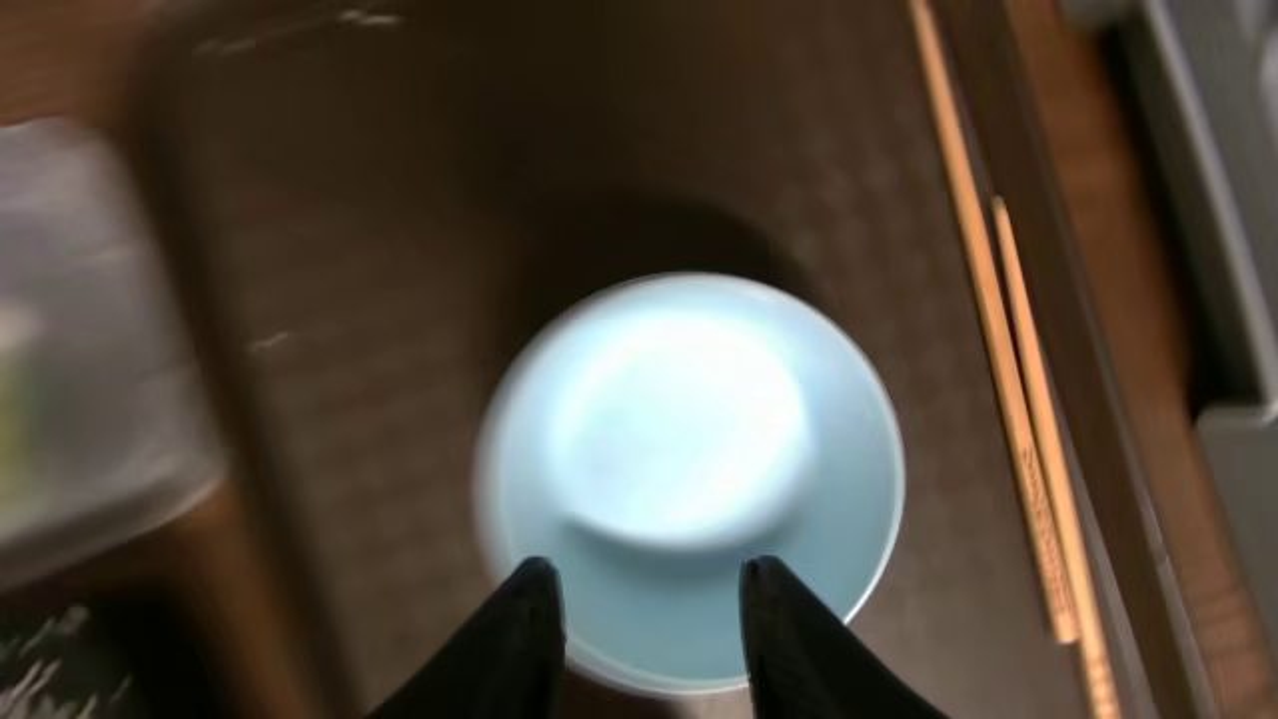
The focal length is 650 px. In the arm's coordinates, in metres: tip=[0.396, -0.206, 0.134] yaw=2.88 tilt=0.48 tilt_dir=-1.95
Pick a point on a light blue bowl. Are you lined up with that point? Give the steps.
Light blue bowl: at (687, 470)
Spot straight below the gripper: (616, 465)
Gap right in the image: about 0.025 m
Gap up in the image: about -0.003 m
Image right, in the arm's axes = (cos(yaw), sin(yaw)) = (cos(2.88), sin(2.88)) = (-0.966, 0.259)
Image up, in the arm's axes = (-sin(yaw), cos(yaw)) = (-0.259, -0.966)
Move = gap right * image right + gap up * image up = 0.025 * (-0.966, 0.259) + (-0.003) * (-0.259, -0.966) = (-0.023, 0.009) m
Target = tip + move = (0.396, -0.206) + (-0.023, 0.009) = (0.373, -0.197) m
Distance to move = sqrt((-0.023)^2 + 0.009^2) = 0.025 m
Lined up (within 0.02 m)? 0.025 >= 0.02, so no
